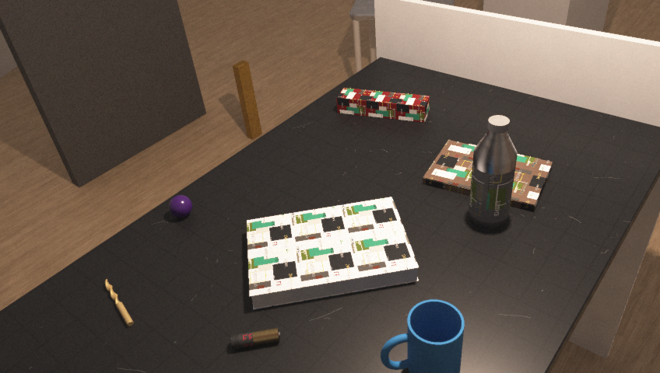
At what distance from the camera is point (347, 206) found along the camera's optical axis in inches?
36.57

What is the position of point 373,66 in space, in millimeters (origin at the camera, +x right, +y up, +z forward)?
(111, 303, 1398)

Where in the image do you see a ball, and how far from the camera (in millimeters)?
(180, 206), 965 millimeters

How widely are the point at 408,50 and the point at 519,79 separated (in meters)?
0.285

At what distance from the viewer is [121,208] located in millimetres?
2205

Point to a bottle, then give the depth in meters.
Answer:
(493, 176), 0.832 meters

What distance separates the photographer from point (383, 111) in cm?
118.7

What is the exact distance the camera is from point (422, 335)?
28.17 inches

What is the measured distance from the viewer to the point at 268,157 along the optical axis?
1.117 meters

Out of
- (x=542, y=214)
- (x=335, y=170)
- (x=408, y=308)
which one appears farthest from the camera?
(x=335, y=170)

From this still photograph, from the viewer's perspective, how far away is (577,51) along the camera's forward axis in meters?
1.106

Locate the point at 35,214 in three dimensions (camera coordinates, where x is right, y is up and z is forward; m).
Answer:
(-1.181, -0.111, 2.226)

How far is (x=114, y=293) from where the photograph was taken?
85.1cm

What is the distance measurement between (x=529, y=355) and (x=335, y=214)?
14.25 inches

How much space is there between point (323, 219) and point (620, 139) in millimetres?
603

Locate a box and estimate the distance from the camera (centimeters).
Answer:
(384,104), 117.6 centimeters

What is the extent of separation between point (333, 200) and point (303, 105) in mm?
1798

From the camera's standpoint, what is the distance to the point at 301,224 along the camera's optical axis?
0.902 meters

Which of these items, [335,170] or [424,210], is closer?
[424,210]

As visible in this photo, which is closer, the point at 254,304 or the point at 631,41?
the point at 254,304
